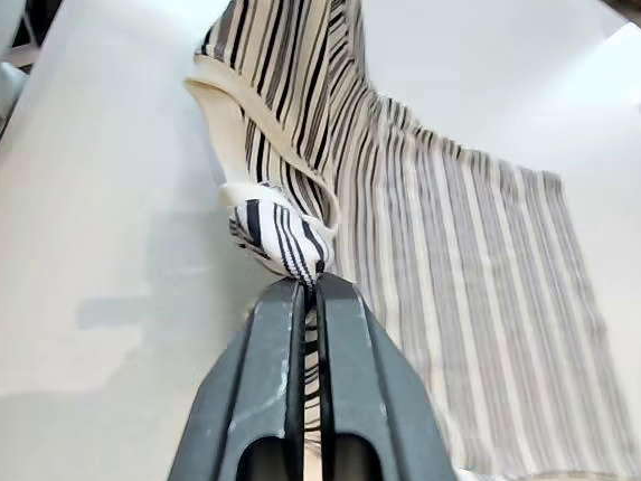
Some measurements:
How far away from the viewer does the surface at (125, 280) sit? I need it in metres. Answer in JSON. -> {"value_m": 0.201}
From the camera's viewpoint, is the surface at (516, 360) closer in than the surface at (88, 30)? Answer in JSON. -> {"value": false}
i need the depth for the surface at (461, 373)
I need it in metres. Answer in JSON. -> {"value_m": 0.267}
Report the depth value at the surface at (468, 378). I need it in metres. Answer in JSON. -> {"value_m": 0.267}
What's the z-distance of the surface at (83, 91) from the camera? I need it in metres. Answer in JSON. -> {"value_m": 0.234}
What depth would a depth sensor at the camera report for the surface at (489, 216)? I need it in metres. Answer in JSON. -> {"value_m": 0.357}
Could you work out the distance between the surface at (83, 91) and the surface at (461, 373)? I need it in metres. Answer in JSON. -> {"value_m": 0.344}
